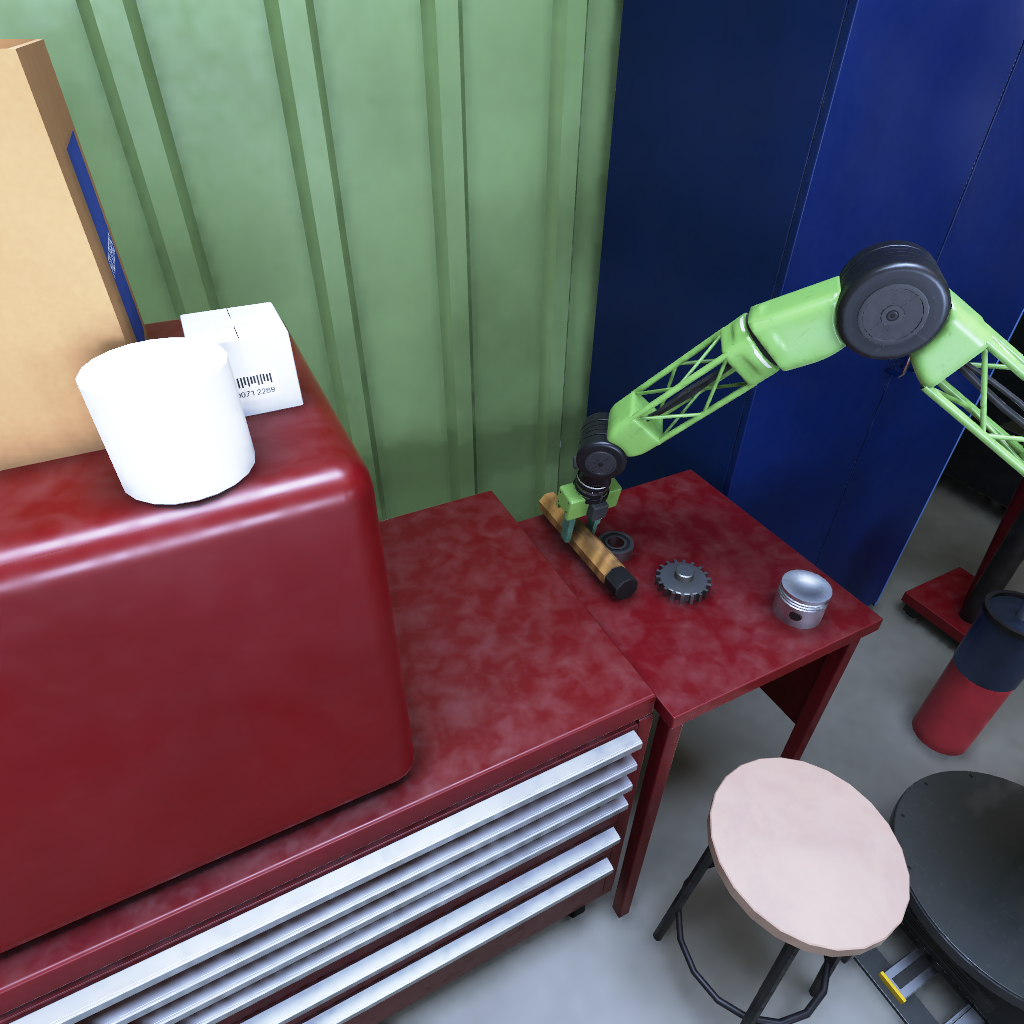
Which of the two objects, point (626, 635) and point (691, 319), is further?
point (691, 319)

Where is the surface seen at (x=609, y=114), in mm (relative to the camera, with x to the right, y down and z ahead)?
(237, -968, 1559)

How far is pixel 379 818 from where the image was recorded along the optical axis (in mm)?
847

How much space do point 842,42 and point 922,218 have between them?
0.449 meters

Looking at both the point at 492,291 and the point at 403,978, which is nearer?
the point at 403,978

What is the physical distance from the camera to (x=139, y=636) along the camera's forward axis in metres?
0.557

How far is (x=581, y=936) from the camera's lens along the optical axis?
1.479 meters

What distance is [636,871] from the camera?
137.2cm

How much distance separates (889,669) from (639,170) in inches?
67.86

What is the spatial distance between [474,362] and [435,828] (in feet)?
4.020

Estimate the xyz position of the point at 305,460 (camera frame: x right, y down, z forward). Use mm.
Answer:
(-187, -47, 580)

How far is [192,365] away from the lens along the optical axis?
0.504m

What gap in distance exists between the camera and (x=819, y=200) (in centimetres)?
113.8

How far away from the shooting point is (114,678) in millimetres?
569

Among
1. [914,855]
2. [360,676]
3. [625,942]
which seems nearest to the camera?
[360,676]

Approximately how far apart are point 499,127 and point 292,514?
127.0cm

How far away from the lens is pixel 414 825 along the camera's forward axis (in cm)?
89.2

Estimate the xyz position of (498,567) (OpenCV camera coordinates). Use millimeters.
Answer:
(-26, 107, 1235)

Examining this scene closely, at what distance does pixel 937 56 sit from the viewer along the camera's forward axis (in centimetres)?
107.9

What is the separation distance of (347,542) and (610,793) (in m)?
0.720

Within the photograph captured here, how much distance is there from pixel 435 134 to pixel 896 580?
221.3 centimetres

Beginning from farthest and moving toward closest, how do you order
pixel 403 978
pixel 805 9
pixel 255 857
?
pixel 403 978, pixel 805 9, pixel 255 857
